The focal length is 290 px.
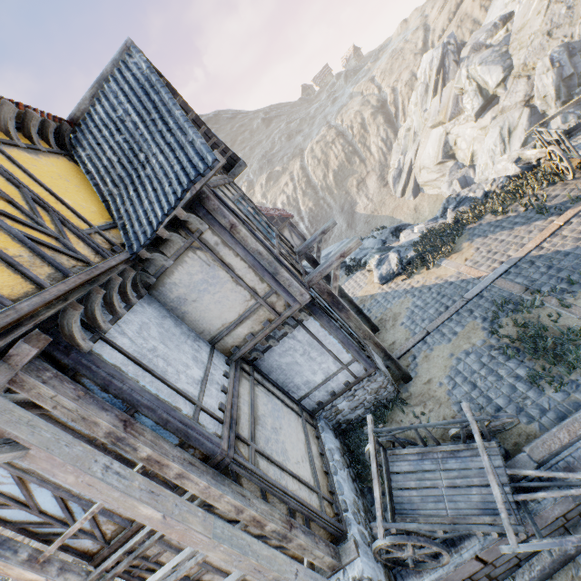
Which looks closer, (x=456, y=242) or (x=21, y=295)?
(x=21, y=295)

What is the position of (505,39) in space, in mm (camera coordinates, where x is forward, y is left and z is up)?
(26328, -19458, 22749)

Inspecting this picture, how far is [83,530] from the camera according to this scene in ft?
14.6

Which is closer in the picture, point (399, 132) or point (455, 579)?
point (455, 579)

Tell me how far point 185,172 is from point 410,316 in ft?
26.3

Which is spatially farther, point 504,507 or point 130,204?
point 130,204

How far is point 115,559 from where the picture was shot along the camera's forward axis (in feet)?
14.3

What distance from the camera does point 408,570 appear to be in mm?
5086

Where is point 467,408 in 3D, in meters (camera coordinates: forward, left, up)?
(4.75, -2.90, -1.92)

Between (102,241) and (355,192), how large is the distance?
150 ft

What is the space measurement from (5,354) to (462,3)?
64.9 meters

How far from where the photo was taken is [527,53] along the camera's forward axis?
23625 millimetres

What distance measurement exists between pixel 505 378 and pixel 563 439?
1571 millimetres

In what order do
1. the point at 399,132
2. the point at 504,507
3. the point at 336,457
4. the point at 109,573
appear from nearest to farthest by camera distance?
the point at 504,507 < the point at 109,573 < the point at 336,457 < the point at 399,132

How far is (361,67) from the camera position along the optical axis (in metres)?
74.6

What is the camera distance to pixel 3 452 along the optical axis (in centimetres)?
257

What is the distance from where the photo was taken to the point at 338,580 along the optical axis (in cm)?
487

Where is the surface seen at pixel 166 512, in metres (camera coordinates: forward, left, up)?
(3.26, 1.39, -2.49)

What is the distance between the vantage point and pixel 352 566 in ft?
15.9

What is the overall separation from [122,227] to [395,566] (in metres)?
7.75

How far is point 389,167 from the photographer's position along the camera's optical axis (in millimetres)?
42844

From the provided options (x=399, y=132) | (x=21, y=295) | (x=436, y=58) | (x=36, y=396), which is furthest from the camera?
(x=399, y=132)

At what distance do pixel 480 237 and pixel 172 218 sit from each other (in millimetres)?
9912
